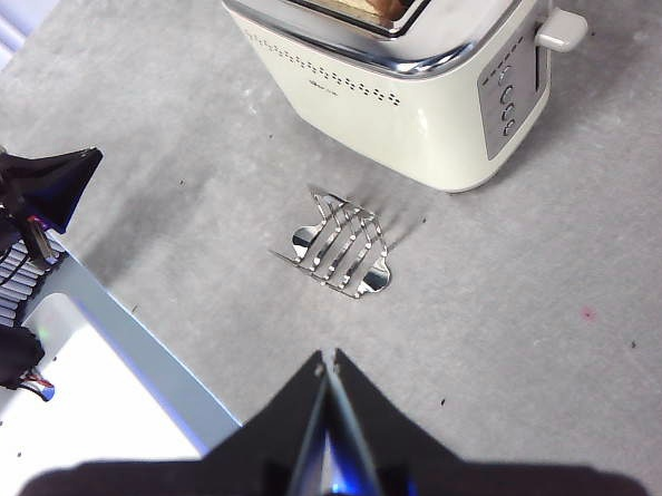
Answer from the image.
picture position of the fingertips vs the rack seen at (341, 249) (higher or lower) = Lower
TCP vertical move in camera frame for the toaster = Up
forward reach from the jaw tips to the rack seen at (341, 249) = 14.2 in
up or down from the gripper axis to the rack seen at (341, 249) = Down
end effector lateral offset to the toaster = 2.1 in right
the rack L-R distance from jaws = 0.5 in right
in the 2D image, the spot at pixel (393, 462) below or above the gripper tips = Below
